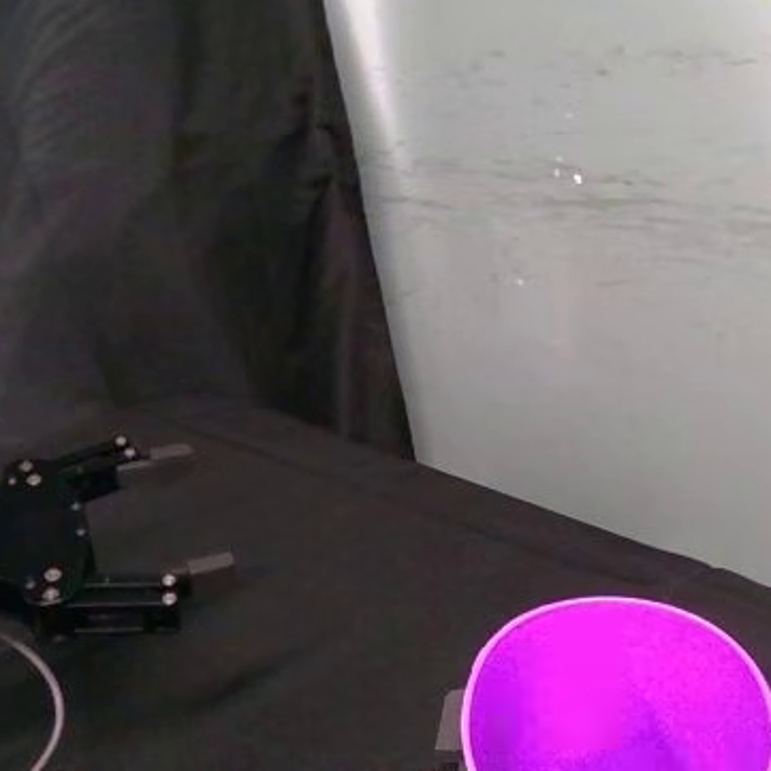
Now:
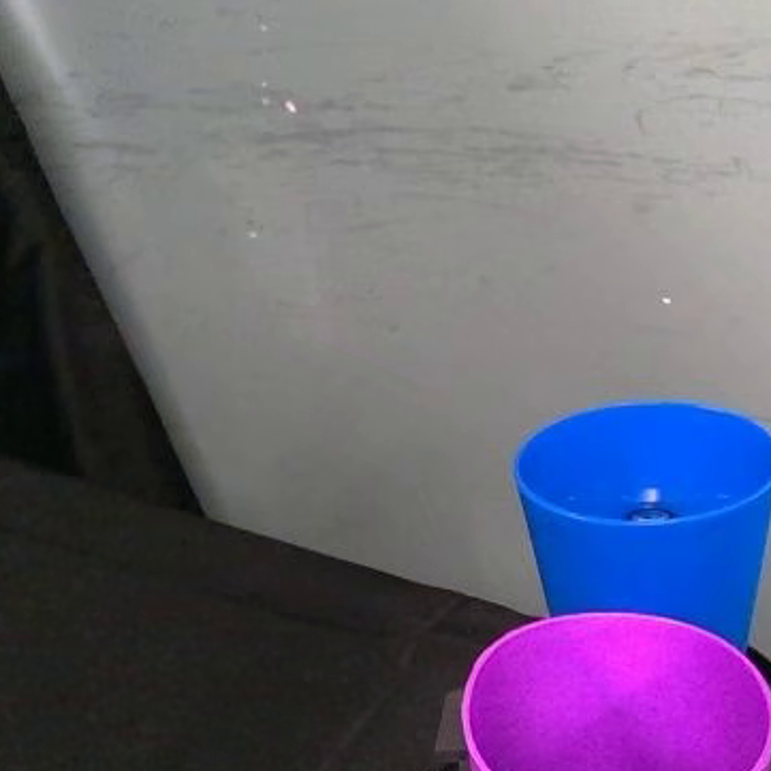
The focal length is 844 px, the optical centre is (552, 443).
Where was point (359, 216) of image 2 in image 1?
[619, 273]
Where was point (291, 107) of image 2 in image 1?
[578, 179]
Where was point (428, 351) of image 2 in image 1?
[657, 394]
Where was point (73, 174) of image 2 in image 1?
[378, 221]
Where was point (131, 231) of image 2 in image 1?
[415, 271]
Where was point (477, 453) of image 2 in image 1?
[685, 493]
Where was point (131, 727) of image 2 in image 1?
[446, 613]
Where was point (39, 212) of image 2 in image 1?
[354, 246]
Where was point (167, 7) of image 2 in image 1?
[491, 95]
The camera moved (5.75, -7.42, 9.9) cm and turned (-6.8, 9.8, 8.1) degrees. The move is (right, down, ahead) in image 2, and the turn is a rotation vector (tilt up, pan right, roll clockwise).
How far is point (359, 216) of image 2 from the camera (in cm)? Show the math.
In image 1: (619, 273)
Lens distortion: small
Corrected for the turn = (619, 273) rotated by (6.8, -9.8, -8.1) degrees = (442, 167)
Disparity in x = 442 - 359 = 83 px
Pixels from centre = 442 - 552 = -110 px
Depth = (focal length * move right - pixels from centre * move ahead) / disparity = (844 * 5.75 - (-110) * 9.9) / 83 = (4853 - (-1089)) / 83 = 5942 / 83 = 71.6 cm
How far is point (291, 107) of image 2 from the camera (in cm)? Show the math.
In image 1: (578, 179)
Lens distortion: small
Corrected for the turn = (578, 179) rotated by (6.8, -9.8, -8.1) degrees = (384, 69)
Disparity in x = 384 - 291 = 93 px
Pixels from centre = 384 - 552 = -168 px
Depth = (focal length * move right - pixels from centre * move ahead) / disparity = (844 * 5.75 - (-168) * 9.9) / 93 = (4853 - (-1663.2)) / 93 = 6516.2 / 93 = 70.1 cm
